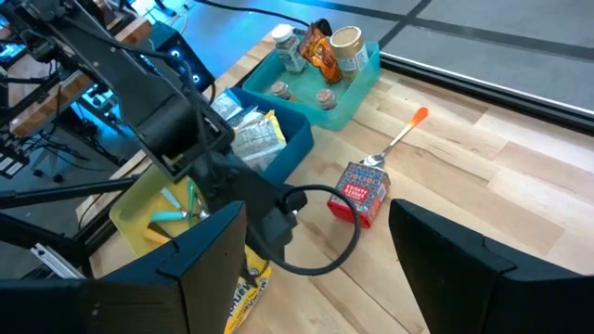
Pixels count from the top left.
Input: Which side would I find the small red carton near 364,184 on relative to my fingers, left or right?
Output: Right
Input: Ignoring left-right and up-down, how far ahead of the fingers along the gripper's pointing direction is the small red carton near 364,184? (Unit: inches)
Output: 12.4in
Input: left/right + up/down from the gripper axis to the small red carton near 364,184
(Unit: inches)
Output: Right by 3.6in; down by 5.1in
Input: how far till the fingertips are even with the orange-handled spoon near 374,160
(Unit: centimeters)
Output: 37.7cm
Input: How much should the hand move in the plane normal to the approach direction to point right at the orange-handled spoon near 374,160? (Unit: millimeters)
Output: Right by 120mm; down by 115mm
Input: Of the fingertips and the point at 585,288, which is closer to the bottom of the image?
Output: The point at 585,288
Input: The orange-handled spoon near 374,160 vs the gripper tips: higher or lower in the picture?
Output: Higher
